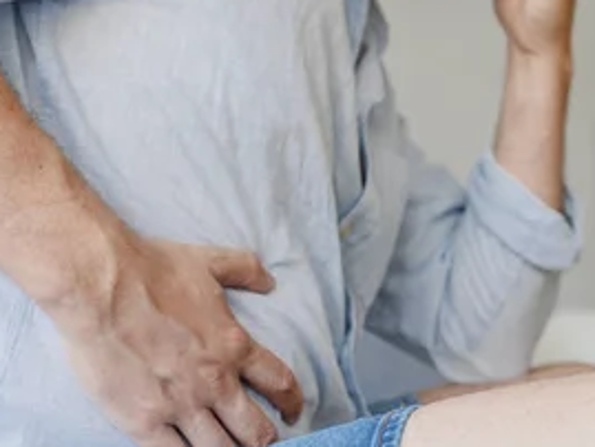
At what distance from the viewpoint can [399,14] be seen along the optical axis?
2.26 metres

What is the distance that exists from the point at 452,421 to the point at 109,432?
8.8 inches

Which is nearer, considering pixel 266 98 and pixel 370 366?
pixel 266 98

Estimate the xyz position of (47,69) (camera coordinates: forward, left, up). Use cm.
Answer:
(83, 16, 10)

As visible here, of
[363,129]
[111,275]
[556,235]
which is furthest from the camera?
[556,235]

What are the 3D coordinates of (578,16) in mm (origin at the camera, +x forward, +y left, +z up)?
(2700, -579, 426)

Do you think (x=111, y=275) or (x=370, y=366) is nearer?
(x=111, y=275)

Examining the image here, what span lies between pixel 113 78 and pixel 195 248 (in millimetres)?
120

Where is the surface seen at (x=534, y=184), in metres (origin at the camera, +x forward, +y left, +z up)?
(1.22, -0.22, 0.04)

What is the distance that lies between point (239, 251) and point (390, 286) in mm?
502

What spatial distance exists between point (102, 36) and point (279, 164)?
141mm

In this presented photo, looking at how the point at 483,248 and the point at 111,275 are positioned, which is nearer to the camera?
the point at 111,275

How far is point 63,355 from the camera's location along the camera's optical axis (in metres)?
0.75

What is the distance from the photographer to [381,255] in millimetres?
1132

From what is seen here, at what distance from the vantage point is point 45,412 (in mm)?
739

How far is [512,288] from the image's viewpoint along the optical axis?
1.22m

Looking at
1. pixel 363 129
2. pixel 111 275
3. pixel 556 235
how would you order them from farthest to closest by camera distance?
pixel 556 235
pixel 363 129
pixel 111 275

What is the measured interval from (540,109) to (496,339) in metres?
0.22

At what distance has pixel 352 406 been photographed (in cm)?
97

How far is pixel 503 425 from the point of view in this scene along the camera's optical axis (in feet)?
1.97

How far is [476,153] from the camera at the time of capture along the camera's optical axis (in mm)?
2408

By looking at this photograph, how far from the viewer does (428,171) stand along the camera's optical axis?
1.33m

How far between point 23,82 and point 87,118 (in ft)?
0.18
